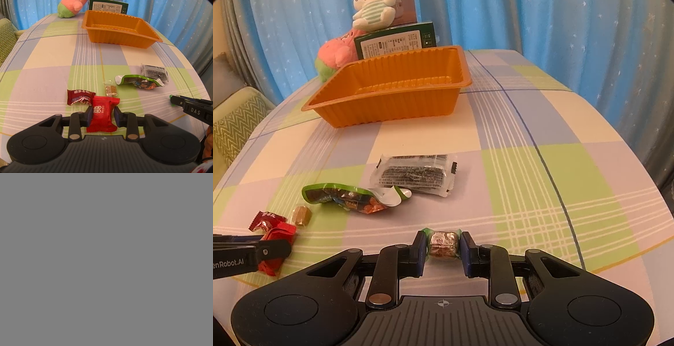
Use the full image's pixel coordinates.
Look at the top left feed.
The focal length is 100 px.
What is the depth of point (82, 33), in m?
0.34
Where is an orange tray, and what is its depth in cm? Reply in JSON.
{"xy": [119, 38], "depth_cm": 28.8}
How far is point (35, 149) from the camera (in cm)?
3.9
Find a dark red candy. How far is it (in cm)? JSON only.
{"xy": [79, 99], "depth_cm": 16.4}
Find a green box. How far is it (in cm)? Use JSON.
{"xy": [108, 5], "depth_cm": 38.7}
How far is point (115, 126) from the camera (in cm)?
13.8
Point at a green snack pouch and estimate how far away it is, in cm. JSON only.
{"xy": [139, 82], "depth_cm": 19.9}
